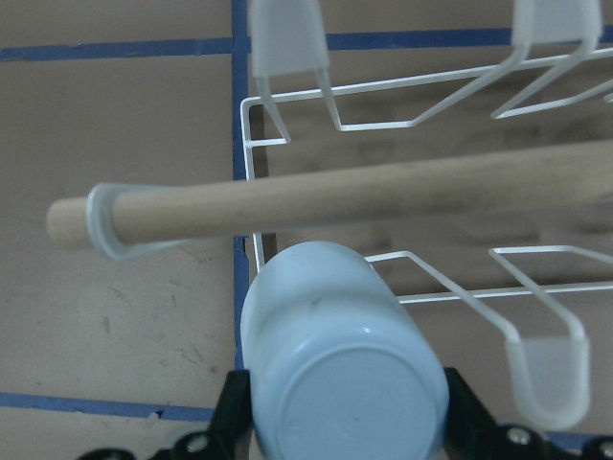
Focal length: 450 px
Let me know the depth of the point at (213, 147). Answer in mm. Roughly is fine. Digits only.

284

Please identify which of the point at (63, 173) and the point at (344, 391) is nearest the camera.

point at (344, 391)

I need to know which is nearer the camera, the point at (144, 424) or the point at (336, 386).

point at (336, 386)

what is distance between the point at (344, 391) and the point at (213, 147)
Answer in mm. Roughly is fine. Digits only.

205

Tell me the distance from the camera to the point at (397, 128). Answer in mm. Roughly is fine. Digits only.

267

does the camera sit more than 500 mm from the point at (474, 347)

No.

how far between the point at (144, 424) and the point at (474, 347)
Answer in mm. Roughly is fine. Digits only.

222

